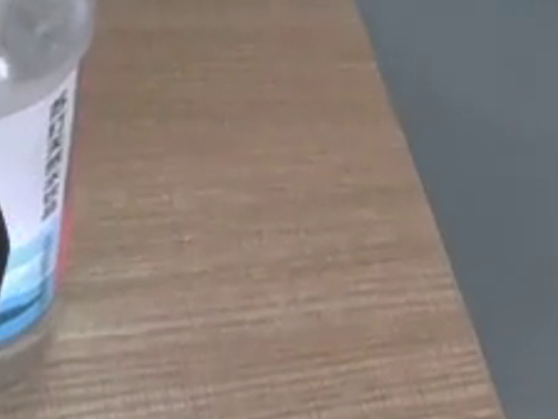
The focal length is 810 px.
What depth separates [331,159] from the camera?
342mm

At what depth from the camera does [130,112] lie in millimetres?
324

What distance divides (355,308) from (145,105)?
11.7 centimetres

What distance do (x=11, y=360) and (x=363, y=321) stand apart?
0.130 m

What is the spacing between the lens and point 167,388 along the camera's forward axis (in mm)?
275

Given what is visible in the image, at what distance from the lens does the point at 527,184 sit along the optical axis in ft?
4.608

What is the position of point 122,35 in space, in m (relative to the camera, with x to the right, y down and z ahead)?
(-0.065, -0.072, 0.341)

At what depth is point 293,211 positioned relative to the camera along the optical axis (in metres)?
0.325

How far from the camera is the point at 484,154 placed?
4.601ft

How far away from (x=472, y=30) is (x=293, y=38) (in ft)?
4.054

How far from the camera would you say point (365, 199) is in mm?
338

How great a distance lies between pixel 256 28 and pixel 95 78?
79 mm

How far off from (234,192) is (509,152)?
118.2 centimetres

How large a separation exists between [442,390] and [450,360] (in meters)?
0.013

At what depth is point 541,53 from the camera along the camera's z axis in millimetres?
1559

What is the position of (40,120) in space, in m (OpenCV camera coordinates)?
(-0.047, -0.018, 0.161)

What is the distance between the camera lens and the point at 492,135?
4.685ft

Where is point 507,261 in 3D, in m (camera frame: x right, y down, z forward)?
(0.371, 0.086, 1.321)
